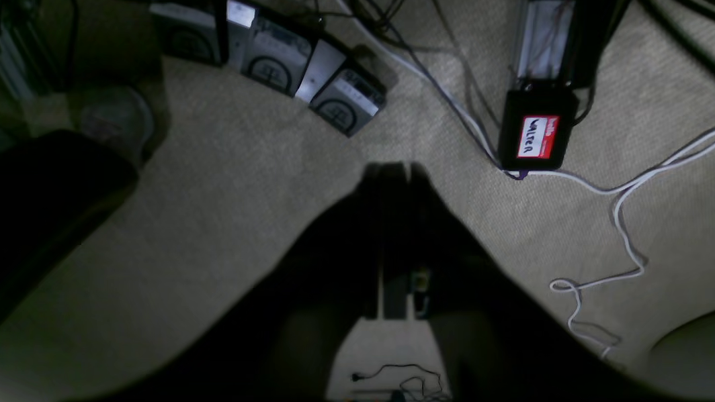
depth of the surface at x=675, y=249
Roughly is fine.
The z-distance from the camera to the surface at x=675, y=249 is 0.80 m.
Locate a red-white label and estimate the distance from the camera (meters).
x=536, y=133, 0.55 m
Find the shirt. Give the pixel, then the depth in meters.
I don't see the shirt anywhere in the frame.
